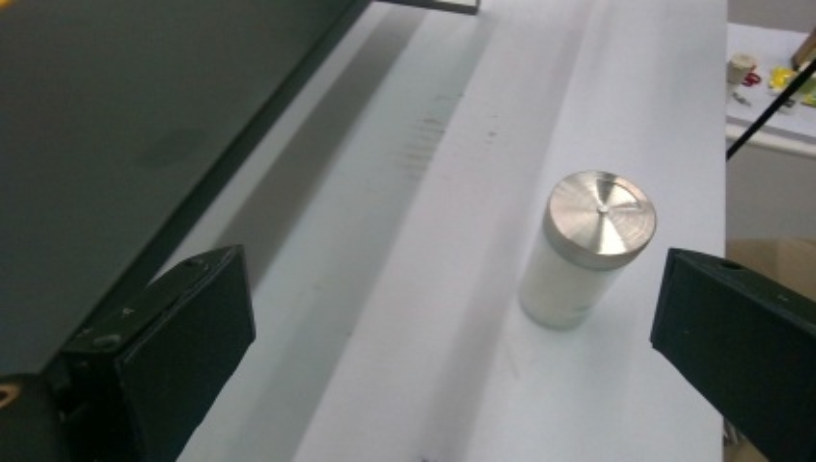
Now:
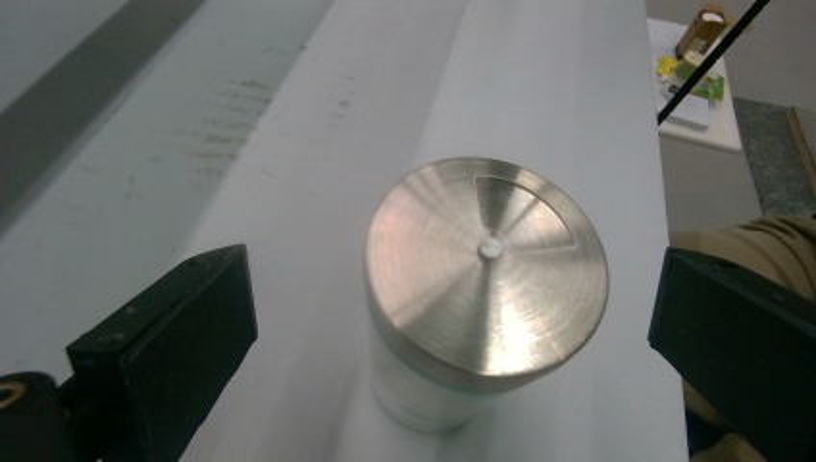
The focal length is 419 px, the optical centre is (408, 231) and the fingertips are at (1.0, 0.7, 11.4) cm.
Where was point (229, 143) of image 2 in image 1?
[422, 159]
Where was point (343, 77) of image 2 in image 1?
[490, 116]
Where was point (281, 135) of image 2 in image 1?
[454, 154]
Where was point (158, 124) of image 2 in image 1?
[375, 146]
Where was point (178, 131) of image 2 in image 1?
[389, 152]
